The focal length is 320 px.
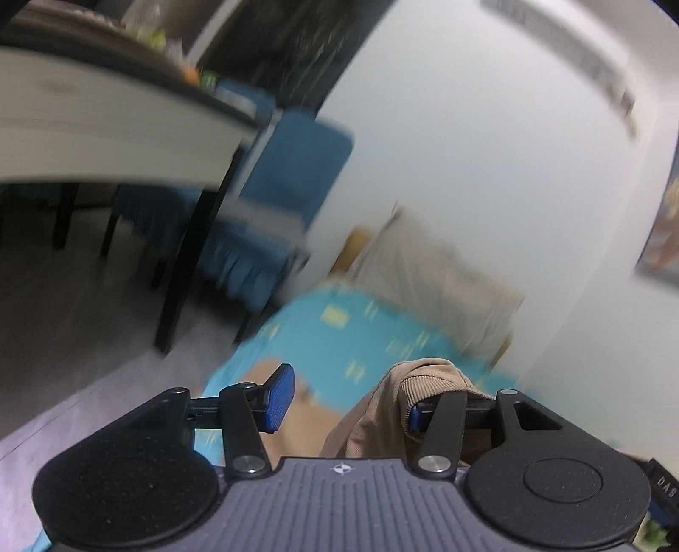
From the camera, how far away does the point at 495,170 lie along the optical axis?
1265mm

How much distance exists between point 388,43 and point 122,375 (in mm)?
1789

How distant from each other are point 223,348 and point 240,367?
70.8 centimetres

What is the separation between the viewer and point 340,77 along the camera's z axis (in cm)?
130.3

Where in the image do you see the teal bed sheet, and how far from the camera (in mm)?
(339,327), 804 mm

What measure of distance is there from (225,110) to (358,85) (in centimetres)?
105.2

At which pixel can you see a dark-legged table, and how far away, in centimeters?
(106, 123), 29.6 centimeters

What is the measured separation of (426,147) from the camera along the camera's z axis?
51.58 inches

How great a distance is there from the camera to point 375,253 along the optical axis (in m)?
1.24

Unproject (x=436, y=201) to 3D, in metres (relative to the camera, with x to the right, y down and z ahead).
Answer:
(0.422, -0.433, 1.357)

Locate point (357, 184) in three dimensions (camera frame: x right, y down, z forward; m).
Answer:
(0.066, -0.517, 1.413)

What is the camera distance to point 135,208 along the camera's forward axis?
106.8 centimetres

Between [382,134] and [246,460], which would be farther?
[382,134]

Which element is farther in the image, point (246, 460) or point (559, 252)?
point (559, 252)

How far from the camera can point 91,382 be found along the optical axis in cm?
64.9

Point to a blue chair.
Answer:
(271,212)

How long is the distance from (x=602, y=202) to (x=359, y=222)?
4.246 feet

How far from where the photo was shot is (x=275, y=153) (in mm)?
1365

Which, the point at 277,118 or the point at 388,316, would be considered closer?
the point at 388,316

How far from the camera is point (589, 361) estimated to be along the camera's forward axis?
1.04m
